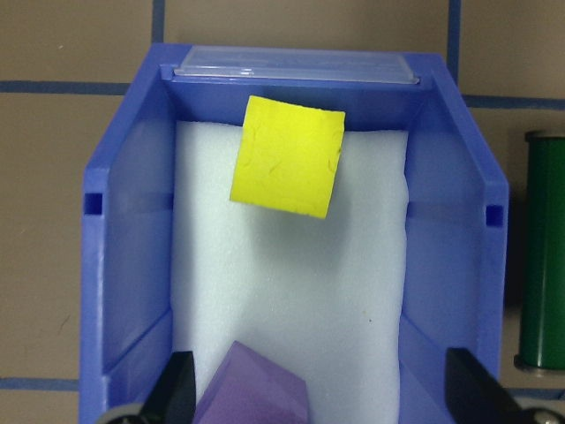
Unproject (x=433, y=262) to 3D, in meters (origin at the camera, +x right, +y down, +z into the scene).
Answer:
(0.090, 0.031, 0.249)

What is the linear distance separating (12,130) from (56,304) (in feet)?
0.473

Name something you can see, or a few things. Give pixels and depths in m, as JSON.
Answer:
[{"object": "purple block", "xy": [254, 389], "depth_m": 0.245}]

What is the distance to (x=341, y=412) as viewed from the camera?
0.981 ft

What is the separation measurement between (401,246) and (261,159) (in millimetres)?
128

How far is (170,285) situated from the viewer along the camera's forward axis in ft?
0.969

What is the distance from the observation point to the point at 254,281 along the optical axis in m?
0.297

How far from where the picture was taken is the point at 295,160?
23.7cm

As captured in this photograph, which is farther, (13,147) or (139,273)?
(13,147)

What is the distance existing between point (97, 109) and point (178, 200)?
0.107 metres

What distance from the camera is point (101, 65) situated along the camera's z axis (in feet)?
1.064

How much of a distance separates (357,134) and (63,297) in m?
0.265

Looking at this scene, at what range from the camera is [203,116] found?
291 mm

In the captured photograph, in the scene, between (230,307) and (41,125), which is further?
(41,125)

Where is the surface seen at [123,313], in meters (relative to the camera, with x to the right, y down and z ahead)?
(-0.086, 0.053, 0.217)

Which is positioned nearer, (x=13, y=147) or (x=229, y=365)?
(x=229, y=365)

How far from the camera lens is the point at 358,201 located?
297 mm

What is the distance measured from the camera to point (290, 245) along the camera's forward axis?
29.7 centimetres
